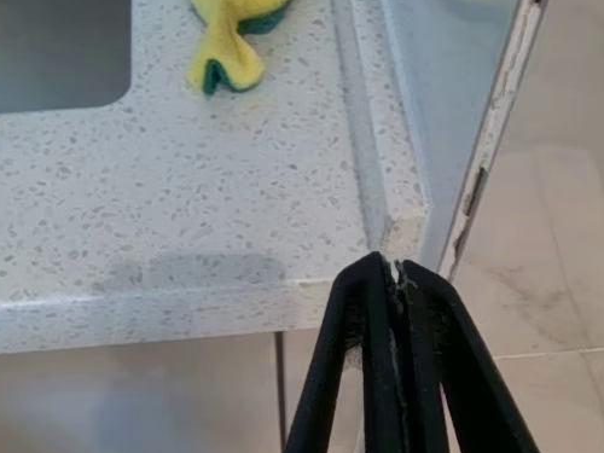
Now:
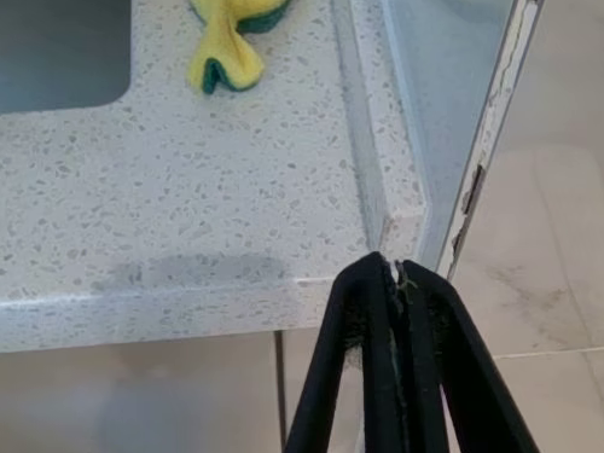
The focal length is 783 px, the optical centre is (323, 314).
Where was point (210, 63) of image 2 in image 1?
[211, 64]
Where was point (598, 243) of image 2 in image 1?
[598, 244]
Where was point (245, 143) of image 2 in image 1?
[246, 144]
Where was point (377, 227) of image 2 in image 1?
[378, 228]
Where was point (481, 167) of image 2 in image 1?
[483, 169]
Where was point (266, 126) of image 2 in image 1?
[266, 127]
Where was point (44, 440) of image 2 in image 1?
[43, 440]
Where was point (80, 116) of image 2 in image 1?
[80, 117]
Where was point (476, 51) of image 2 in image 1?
[478, 53]
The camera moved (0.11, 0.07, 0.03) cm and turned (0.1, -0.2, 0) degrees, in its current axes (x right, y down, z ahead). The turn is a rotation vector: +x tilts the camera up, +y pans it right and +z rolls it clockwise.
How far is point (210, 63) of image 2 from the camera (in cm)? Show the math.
Same point in image 1: (211, 64)
Lens distortion: small
Corrected for the turn = (211, 64) rotated by (-0.1, 0.2, 0) degrees = (214, 66)
Disparity in x = 214 − 210 = 4 px, too small to triangulate
Estimated depth ≈ 34.3 cm
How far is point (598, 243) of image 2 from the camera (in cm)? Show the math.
Same point in image 1: (598, 244)
Lens distortion: small
Corrected for the turn = (598, 244) rotated by (-0.1, 0.2, 0) degrees = (601, 245)
Disparity in x = 601 − 598 = 3 px, too small to triangulate
Estimated depth ≈ 29.2 cm
